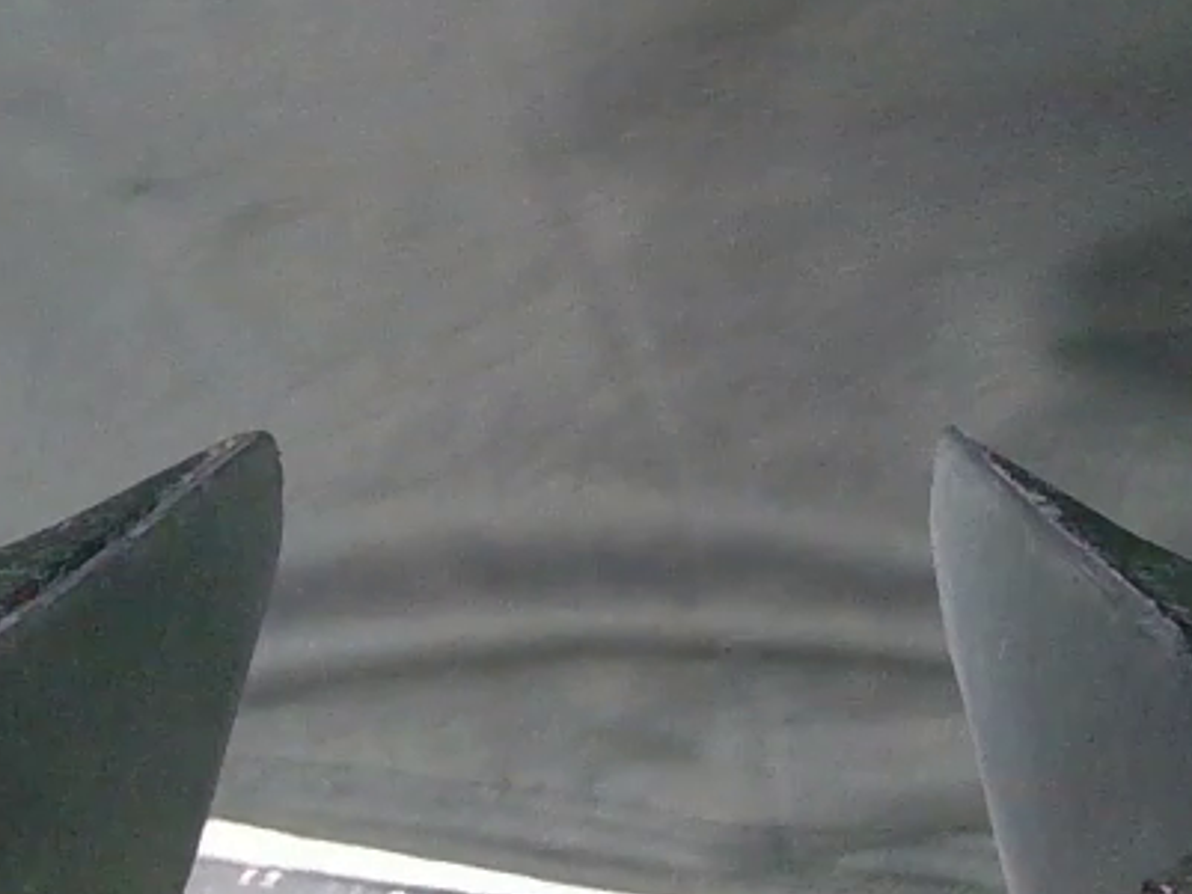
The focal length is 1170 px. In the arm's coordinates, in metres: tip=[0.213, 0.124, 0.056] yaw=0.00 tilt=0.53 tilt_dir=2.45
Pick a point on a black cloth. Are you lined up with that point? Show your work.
Black cloth: at (607, 72)
Where the gripper would land: (734, 299)
Offset right in the picture ≈ -0.021 m
Offset up in the picture ≈ 0.034 m
Picture right, in the arm's axes = (cos(yaw), sin(yaw)) = (cos(0.00), sin(0.00)) = (1.000, 0.000)
Picture up, in the arm's axes = (-sin(yaw), cos(yaw)) = (0.000, 1.000)
Move = offset right * picture right + offset up * picture up = -0.021 * (1.000, 0.000) + 0.034 * (0.000, 1.000) = (-0.021, 0.034) m
Target = tip + move = (0.213, 0.124) + (-0.021, 0.034) = (0.192, 0.158) m
Length of the move = sqrt((-0.021)^2 + 0.034^2) = 0.040 m
Lined up (within 0.02 m)? 0.040 >= 0.02, so no
